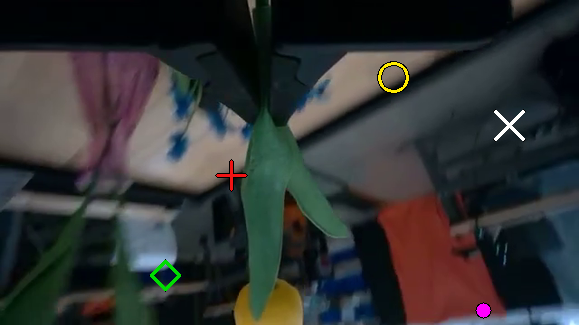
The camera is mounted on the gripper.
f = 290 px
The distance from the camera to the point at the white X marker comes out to 2.61 m.
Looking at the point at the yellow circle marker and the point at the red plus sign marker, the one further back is the point at the red plus sign marker.
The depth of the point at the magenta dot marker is 3.34 m.
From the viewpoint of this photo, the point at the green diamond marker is 3.10 m away.
